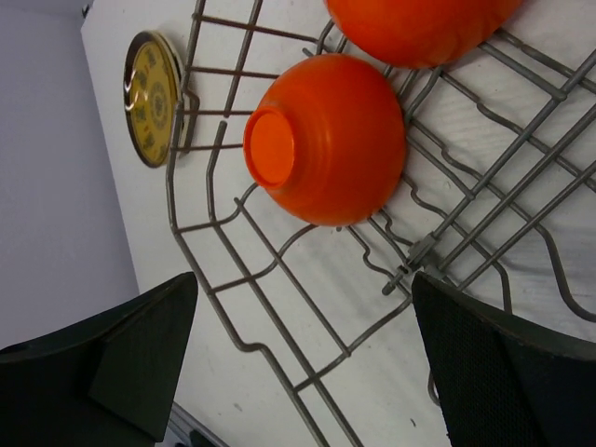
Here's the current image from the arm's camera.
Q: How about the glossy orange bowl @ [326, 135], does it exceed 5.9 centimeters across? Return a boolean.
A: True
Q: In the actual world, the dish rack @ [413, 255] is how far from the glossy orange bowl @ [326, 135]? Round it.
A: Approx. 9 centimeters.
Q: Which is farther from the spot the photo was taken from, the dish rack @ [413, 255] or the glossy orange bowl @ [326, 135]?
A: The dish rack.
